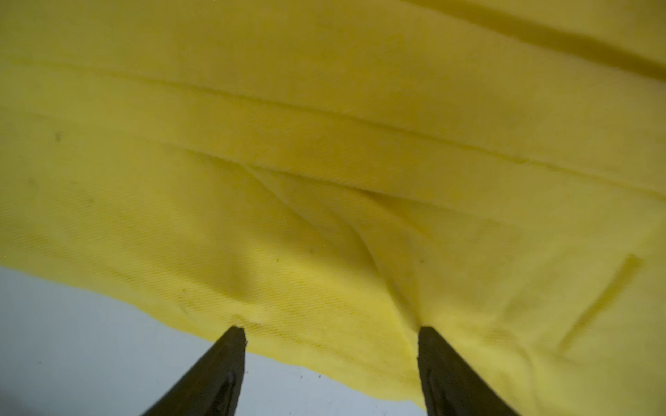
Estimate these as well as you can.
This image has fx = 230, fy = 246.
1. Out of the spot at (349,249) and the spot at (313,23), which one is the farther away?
the spot at (349,249)
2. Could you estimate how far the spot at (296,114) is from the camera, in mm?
87 millimetres
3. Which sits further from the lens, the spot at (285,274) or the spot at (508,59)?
the spot at (285,274)
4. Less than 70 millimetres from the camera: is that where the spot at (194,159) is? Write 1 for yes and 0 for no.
0
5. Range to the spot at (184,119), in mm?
89 millimetres
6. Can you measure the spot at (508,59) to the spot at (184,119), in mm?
114 millimetres
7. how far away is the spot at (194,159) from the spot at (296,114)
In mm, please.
45 millimetres
